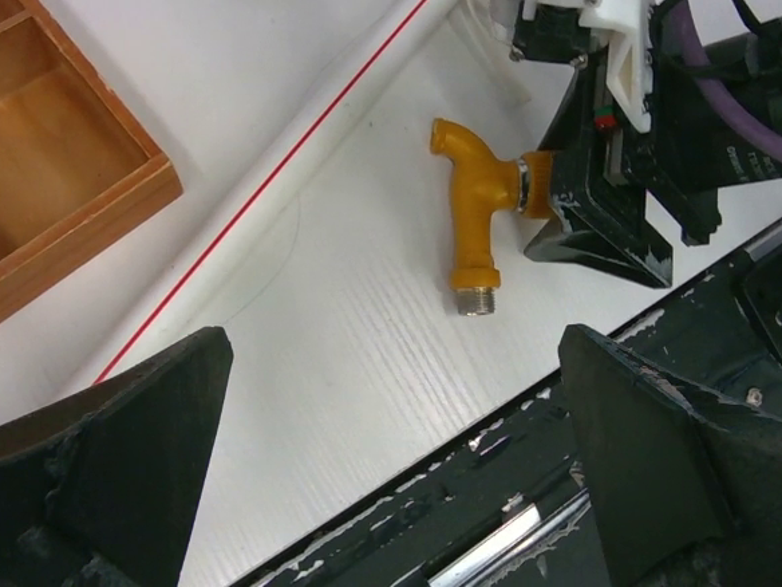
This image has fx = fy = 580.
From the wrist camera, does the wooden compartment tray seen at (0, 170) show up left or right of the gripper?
Left.
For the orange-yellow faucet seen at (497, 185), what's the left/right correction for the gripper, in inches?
Right 2.1 in.
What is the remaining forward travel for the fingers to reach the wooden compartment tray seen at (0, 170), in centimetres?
13.0 cm.
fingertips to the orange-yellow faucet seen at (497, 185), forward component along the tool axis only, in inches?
5.9 in.
